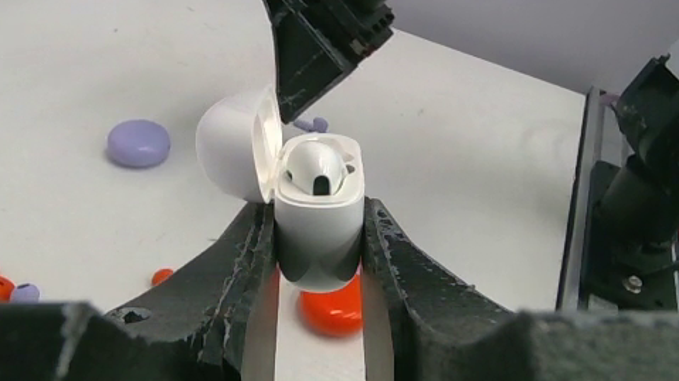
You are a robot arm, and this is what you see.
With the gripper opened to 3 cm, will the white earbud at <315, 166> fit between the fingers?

yes

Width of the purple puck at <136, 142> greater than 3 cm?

yes

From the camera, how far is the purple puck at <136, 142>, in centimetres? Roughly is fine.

44 cm

